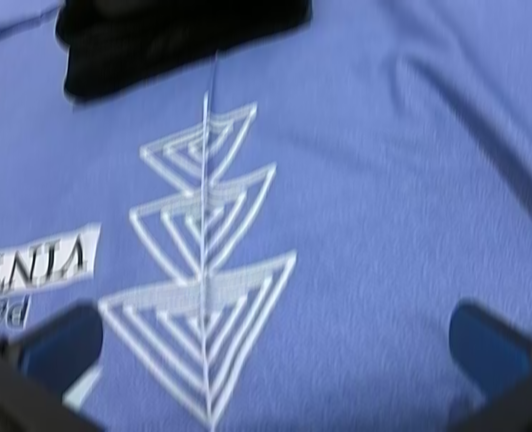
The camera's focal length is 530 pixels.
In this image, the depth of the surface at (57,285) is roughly 27 centimetres.
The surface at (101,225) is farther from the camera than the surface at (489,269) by 10 centimetres.
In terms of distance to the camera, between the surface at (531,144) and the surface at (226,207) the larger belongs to the surface at (226,207).
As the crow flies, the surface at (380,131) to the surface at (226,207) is 8 centimetres.
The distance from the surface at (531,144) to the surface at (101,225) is 22 centimetres.
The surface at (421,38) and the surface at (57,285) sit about 24 centimetres from each other.
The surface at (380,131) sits 25 centimetres from the camera.
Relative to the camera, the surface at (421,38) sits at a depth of 27 centimetres.
